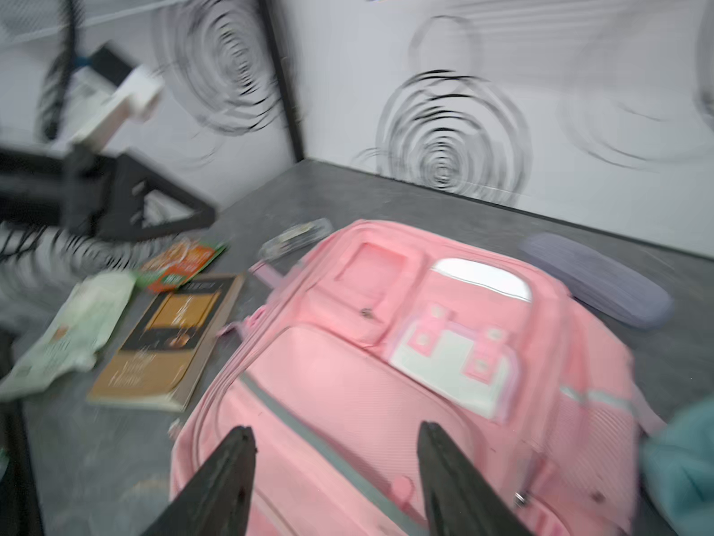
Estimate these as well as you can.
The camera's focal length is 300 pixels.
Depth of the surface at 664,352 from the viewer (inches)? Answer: 13.6
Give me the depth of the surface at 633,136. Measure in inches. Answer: 17.4
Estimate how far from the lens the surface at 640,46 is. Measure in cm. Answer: 39.5
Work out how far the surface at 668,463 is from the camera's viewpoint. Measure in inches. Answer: 9.7
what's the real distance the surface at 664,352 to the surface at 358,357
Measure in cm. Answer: 32.7
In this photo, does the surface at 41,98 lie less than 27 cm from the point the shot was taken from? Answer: No
